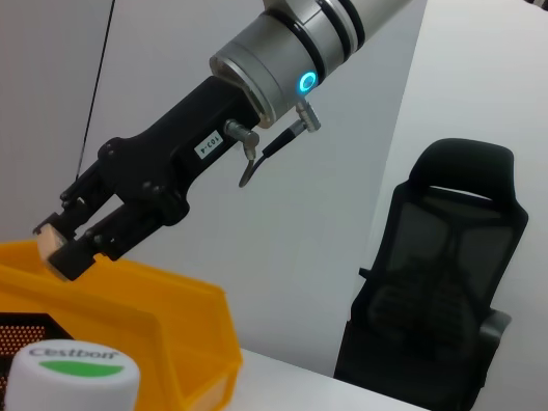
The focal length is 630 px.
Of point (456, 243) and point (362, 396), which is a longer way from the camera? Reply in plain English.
For point (456, 243) versus point (362, 396), the deeper object is point (456, 243).
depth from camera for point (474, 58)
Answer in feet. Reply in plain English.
Point (474, 58) appears at a camera distance of 7.8 ft.
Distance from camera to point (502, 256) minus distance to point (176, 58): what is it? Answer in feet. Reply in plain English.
With point (176, 58) set to zero depth, point (502, 256) sits at 4.5 ft.
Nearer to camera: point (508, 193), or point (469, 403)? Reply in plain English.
Comparing point (508, 193) with point (469, 403), the nearer to the camera is point (469, 403).
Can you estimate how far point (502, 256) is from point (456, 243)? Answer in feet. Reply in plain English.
The real-world distance between point (456, 243) and point (502, 256) is approximately 0.5 ft.
